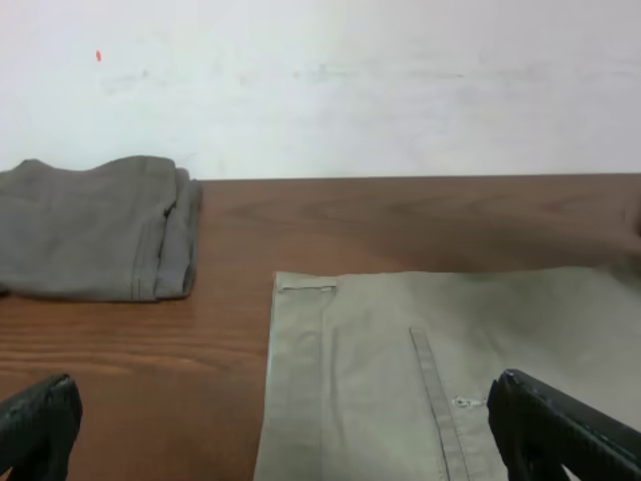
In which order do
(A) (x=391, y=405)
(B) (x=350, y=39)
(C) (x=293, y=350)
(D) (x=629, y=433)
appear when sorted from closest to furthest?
(D) (x=629, y=433)
(A) (x=391, y=405)
(C) (x=293, y=350)
(B) (x=350, y=39)

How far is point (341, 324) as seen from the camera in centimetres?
36.2

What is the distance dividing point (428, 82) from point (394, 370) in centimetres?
39.4

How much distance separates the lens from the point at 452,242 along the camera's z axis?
19.00 inches

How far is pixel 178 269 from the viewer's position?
38.2 cm

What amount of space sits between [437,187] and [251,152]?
25.7 cm

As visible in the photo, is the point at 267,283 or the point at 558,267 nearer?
the point at 267,283

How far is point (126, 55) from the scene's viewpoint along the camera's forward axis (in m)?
0.51

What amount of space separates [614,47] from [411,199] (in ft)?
1.03

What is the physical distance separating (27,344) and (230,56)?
0.39 meters

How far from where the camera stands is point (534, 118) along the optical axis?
60.8 cm

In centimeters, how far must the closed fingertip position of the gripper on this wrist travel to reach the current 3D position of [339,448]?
19.7

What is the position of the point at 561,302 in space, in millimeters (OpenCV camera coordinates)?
(213, 55, 401)

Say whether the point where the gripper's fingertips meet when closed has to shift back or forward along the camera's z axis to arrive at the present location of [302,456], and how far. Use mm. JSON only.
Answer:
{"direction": "forward", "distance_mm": 165}

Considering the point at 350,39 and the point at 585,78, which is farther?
the point at 585,78

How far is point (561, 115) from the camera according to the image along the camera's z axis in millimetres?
610

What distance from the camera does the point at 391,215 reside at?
53.0 centimetres

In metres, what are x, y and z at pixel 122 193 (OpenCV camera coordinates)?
(-0.213, -0.051, 0.448)

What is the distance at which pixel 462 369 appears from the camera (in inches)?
12.92

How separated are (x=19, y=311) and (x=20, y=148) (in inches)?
12.02

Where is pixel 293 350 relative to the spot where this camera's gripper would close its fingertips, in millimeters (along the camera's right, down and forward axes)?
(-13, 51, 239)

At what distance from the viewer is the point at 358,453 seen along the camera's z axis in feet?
0.87

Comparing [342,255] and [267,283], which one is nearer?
[267,283]

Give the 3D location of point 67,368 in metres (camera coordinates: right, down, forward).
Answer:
(-0.188, 0.095, 0.306)

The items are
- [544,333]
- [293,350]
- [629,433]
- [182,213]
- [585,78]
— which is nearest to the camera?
[629,433]

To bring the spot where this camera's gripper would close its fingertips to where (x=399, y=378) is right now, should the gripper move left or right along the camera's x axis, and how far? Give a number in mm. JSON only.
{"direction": "right", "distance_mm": 65}

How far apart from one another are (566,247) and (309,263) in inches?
10.92
